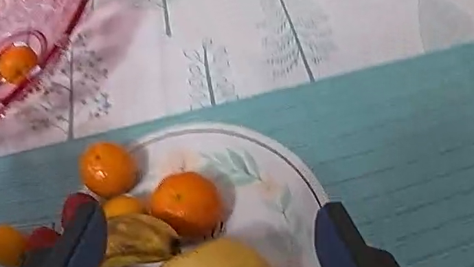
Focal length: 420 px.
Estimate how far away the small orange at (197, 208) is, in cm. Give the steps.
Actual span ≈ 4.7 cm
Edges: (160, 182), (218, 224)
Span in the image = √((218 - 160)² + (224 - 182)²) = 72 px
Distance from the camera = focal length × actual span / span in the image = 420 × 4.7 / 72 = 27.4 cm
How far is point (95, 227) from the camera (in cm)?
10.6
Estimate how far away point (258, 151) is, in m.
0.302
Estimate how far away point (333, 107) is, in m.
0.307
